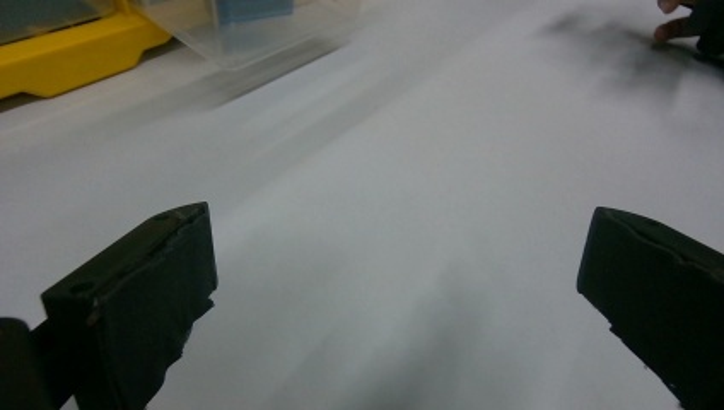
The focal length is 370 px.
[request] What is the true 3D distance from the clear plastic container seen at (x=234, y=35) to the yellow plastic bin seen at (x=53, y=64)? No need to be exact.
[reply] 10 cm
